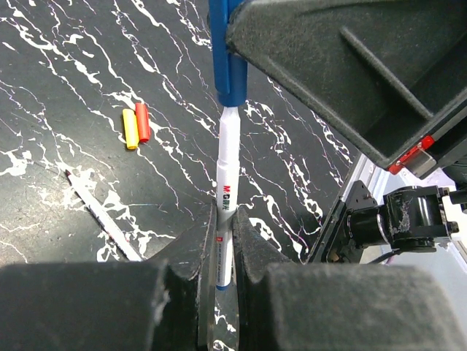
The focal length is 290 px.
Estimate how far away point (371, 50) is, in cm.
9.4
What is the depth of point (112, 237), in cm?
26.4
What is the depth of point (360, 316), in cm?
3.0
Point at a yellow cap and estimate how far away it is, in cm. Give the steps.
Location: (132, 135)
Opposite edges: (128, 109), (133, 148)
Size in the image = sqrt((133 - 128)**2 + (148 - 109)**2) = 39 px
True size ~ 4.3 cm
Depth = focal length * true size / size in the image = 290 * 4.3 / 39 = 32.0 cm
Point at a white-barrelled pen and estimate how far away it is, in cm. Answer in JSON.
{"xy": [96, 208], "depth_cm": 26.2}
